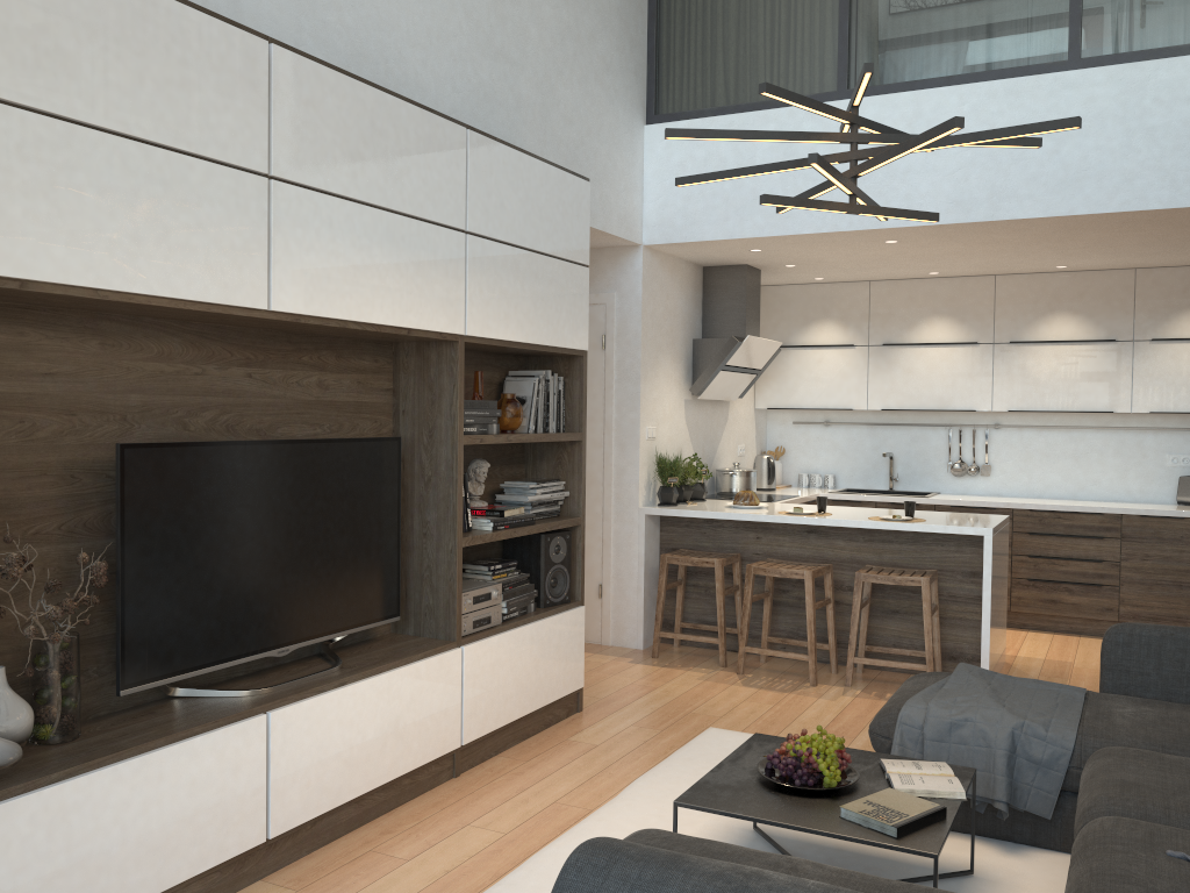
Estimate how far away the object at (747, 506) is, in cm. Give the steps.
Edges: (726, 505), (767, 506)
Real size ≈ 24.8 cm
Size in the image = √((767 − 726)² + (506 − 505)²) = 41 px
Focal length ≈ 1030 px
Distance from the camera = focal length × real size / size in the image = 1030 × 24.8 / 41 = 623.0 cm
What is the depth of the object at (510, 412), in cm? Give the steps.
Edges: (510, 393), (511, 432)
Real size ≈ 17.0 cm
Size in the image = √((511 − 510)² + (432 − 393)²) = 39 px
Distance from the camera = focal length × real size / size in the image = 1030 × 17.0 / 39 = 449.0 cm
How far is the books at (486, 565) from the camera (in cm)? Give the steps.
Edges: (462, 566), (517, 566)
Real size ≈ 23.8 cm
Size in the image = 517 − 462 = 55 px
Distance from the camera = focal length × real size / size in the image = 1030 × 23.8 / 55 = 445.7 cm
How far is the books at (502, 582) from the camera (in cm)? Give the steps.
Edges: (462, 586), (528, 580)
Real size ≈ 28.9 cm
Size in the image = √((528 − 462)² + (586 − 580)²) = 66 px
Distance from the camera = focal length × real size / size in the image = 1030 × 28.9 / 66 = 451.0 cm
